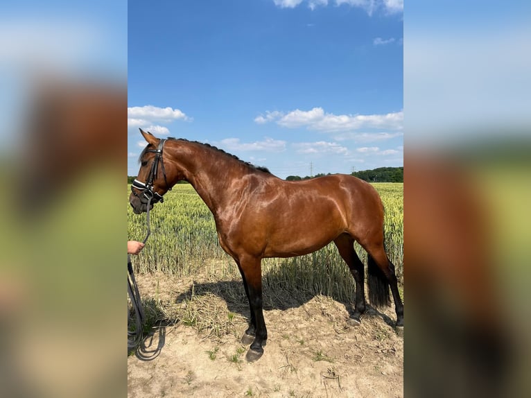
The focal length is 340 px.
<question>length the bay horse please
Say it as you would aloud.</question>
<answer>Two hundred thirty centimetres</answer>
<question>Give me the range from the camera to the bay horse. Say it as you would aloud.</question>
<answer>Two hundred seventy-five centimetres</answer>
